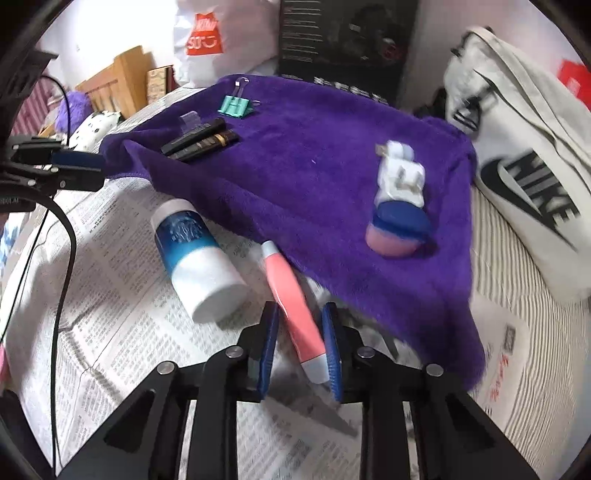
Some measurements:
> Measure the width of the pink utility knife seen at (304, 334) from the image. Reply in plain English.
Around 0.013 meters across.
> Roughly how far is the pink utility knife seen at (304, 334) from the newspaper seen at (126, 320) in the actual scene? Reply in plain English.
Around 0.120 meters, point to point.
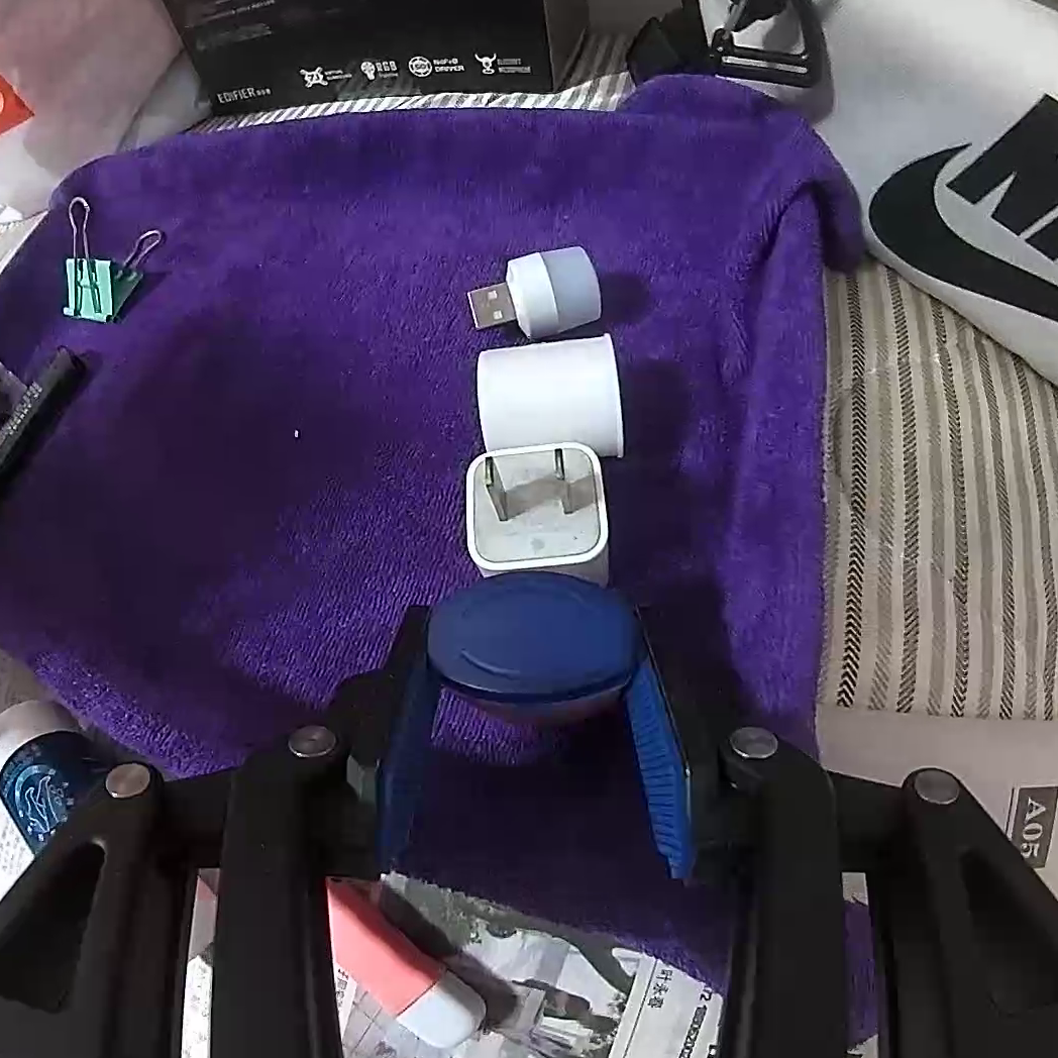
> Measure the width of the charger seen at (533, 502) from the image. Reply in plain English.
Around 0.027 meters across.
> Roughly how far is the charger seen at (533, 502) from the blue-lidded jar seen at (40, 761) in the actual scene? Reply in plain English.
Around 0.140 meters, point to point.
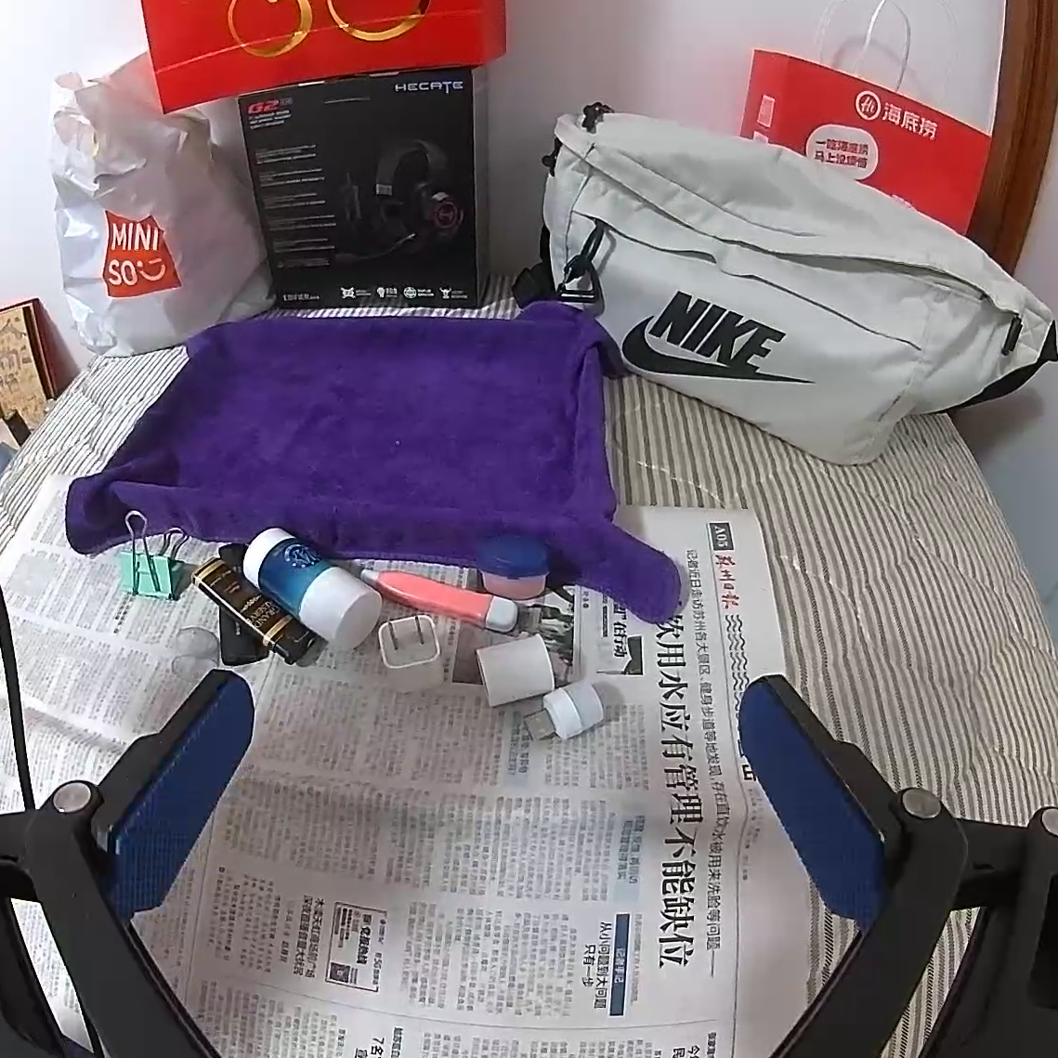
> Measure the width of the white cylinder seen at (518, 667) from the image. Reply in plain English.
Around 0.032 meters across.
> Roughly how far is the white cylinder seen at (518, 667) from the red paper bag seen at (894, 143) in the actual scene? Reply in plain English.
Around 0.517 meters, point to point.
